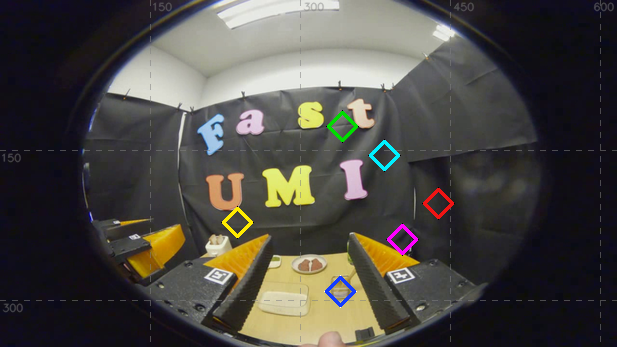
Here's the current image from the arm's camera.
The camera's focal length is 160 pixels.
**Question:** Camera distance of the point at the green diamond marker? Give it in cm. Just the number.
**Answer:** 111.3

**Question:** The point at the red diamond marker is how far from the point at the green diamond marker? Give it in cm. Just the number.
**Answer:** 93.9

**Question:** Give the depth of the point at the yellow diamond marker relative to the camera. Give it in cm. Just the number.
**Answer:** 101.2

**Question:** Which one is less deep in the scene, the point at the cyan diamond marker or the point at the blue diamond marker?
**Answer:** point at the blue diamond marker

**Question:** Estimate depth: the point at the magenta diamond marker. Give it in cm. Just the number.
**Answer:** 94.8

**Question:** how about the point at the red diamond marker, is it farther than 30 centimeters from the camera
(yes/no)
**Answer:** Yes

